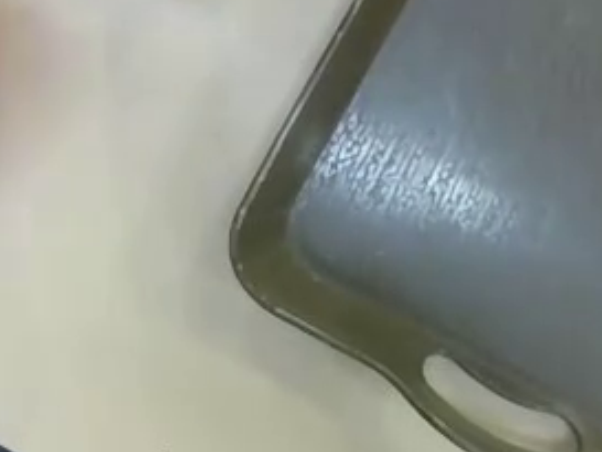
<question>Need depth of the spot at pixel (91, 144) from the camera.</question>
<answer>roughly 0.344 m</answer>
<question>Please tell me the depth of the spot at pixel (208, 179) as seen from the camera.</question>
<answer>roughly 0.346 m</answer>
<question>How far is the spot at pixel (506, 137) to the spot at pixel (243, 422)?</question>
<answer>roughly 0.173 m</answer>
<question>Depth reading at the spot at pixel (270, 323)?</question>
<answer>roughly 0.352 m</answer>
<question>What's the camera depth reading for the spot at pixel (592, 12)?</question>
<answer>roughly 0.335 m</answer>
